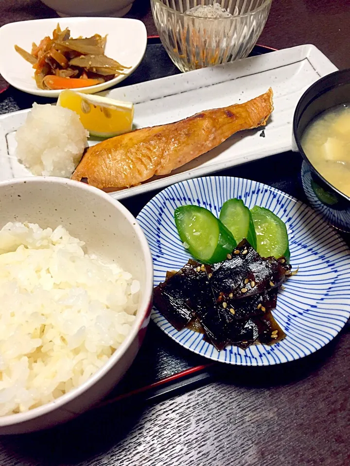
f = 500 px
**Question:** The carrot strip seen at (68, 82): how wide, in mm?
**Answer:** Somewhere near 9 millimetres.

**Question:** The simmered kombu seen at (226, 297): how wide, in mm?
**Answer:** Somewhere near 72 millimetres.

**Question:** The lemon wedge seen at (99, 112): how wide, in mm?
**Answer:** Somewhere near 31 millimetres.

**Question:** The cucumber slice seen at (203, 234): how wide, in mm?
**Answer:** Somewhere near 29 millimetres.

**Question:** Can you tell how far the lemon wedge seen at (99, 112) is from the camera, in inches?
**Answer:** 15.3 inches or so.

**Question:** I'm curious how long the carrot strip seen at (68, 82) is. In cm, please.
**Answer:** It measures roughly 4.6 centimetres.

